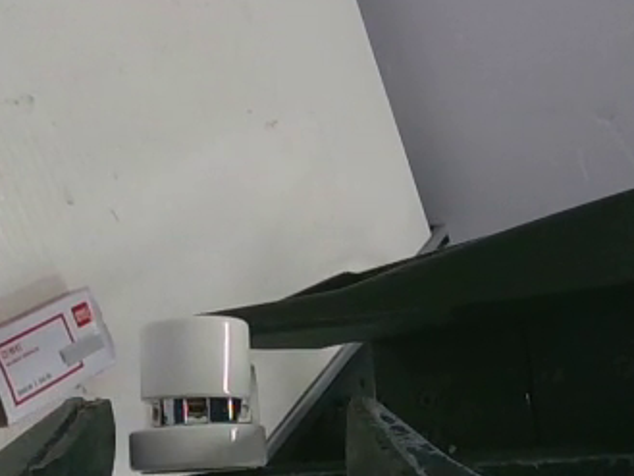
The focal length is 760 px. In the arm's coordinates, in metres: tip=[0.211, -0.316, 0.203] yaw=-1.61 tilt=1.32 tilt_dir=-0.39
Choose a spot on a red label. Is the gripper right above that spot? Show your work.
Red label: pixel (41, 355)
Where the gripper would land: (224, 411)
Gap right in the picture ~ 0.084 m, after correcting for the viewing angle (in raw pixels, the point is left of the landing spot)
Gap up in the picture ~ 0.048 m
Picture right, in the arm's axes = (cos(yaw), sin(yaw)) = (cos(-1.61), sin(-1.61)) = (-0.039, -0.999)
Picture up, in the arm's axes = (-sin(yaw), cos(yaw)) = (0.999, -0.039)
Move = gap right * picture right + gap up * picture up = 0.084 * (-0.039, -0.999) + 0.048 * (0.999, -0.039) = (0.045, -0.086) m
Target = tip + move = (0.211, -0.316) + (0.045, -0.086) = (0.256, -0.402) m
Distance to move = sqrt(0.045**2 + (-0.086)**2) = 0.097 m
Lined up (within 0.02 m)? 0.097 >= 0.02, so no
